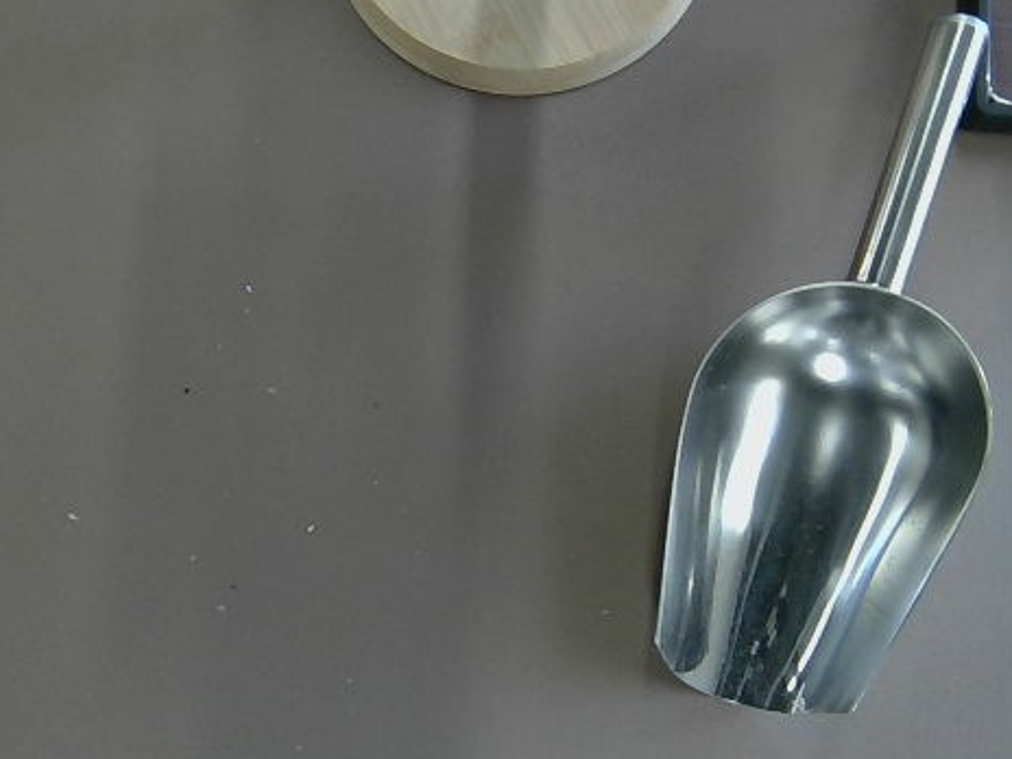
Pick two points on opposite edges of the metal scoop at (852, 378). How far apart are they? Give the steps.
True size ≈ 23.7 cm
Edges: (744, 703), (973, 18)
Size in pixels = √((973 − 744)² + (703 − 18)²) = 722 px
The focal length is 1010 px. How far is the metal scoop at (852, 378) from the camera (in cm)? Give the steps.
Depth = focal length × true size ÷ size in pixels = 1010 × 23.7 ÷ 722 = 33.2 cm
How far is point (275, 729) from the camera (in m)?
0.351
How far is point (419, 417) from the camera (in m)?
0.368
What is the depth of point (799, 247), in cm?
37.6
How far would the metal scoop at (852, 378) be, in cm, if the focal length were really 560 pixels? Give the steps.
Depth = focal length × true size ÷ size in pixels = 560 × 23.7 ÷ 722 = 18.4 cm
